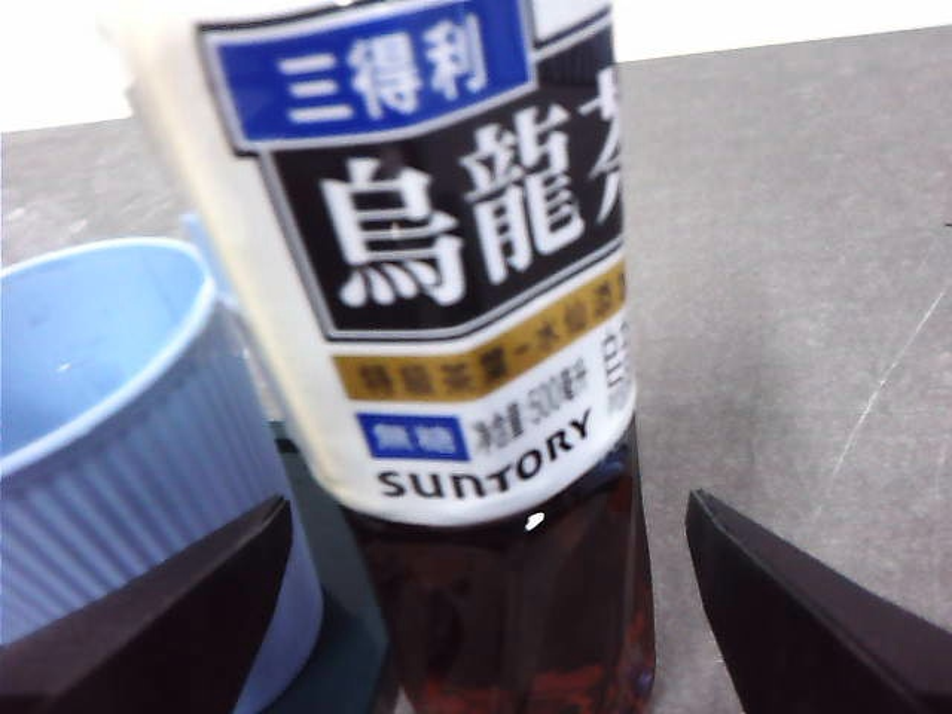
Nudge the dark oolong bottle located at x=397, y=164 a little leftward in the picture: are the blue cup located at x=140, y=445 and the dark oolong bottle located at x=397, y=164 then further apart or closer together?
Closer together
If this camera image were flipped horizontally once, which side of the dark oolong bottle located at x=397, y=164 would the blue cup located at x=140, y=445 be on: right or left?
Right
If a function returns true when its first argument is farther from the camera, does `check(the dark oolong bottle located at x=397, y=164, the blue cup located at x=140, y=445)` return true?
No
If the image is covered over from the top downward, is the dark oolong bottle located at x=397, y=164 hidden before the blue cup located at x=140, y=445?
Yes
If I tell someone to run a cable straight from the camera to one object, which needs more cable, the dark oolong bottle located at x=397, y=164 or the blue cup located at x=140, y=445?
The blue cup
